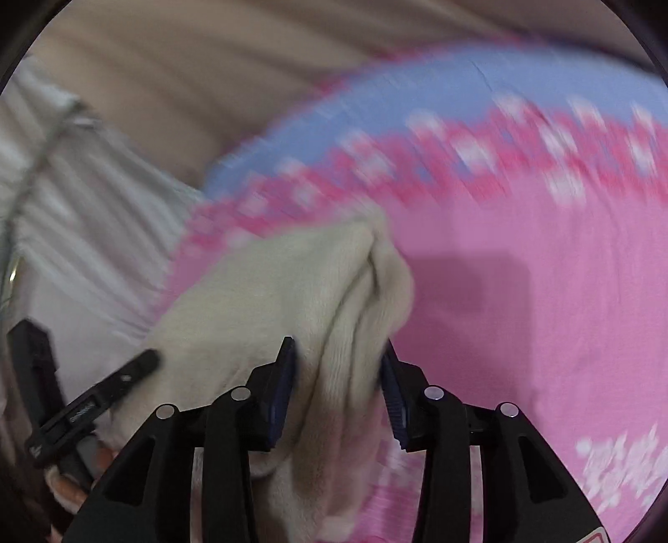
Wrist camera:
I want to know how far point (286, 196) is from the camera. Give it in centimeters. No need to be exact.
30
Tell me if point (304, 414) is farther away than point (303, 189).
No.
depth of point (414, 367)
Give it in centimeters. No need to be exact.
9
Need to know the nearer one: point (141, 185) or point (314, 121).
point (314, 121)
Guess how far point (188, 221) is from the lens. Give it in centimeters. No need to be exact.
49
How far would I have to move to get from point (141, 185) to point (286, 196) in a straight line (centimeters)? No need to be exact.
41
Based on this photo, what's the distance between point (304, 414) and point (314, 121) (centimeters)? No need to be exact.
38
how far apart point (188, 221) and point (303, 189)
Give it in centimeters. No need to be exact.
36
